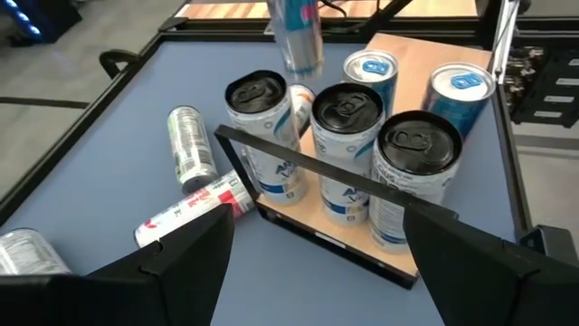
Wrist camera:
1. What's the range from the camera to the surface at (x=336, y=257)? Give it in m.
Close to 0.359 meters.
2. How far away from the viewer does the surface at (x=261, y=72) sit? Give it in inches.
It's 10.2 inches away.
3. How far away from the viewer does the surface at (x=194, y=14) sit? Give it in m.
I'd say 0.816 meters.
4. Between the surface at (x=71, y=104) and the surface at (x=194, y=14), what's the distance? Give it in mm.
They're about 1949 millimeters apart.
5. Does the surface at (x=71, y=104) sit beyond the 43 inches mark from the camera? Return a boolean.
true
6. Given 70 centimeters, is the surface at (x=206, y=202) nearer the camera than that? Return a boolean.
true
